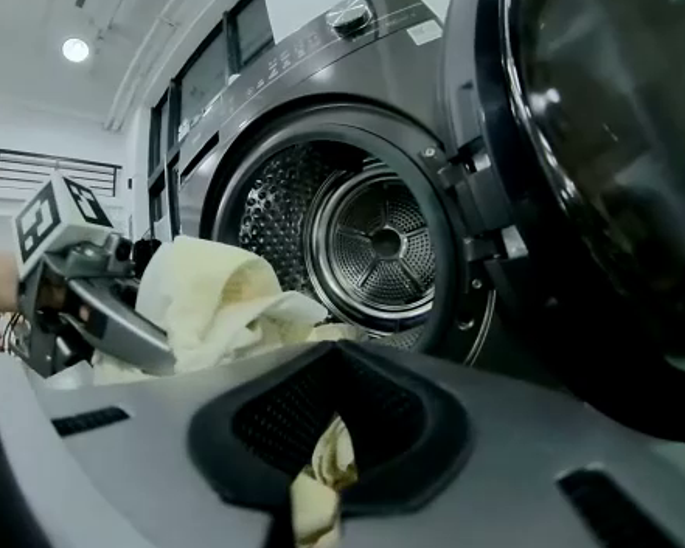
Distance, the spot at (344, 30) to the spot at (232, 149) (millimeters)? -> 253 mm
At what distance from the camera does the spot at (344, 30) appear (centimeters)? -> 20.3 cm
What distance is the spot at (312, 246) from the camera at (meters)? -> 0.800 m
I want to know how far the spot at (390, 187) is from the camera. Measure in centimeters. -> 69.0 cm
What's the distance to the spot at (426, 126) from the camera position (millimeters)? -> 200 mm
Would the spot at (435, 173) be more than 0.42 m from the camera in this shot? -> nope
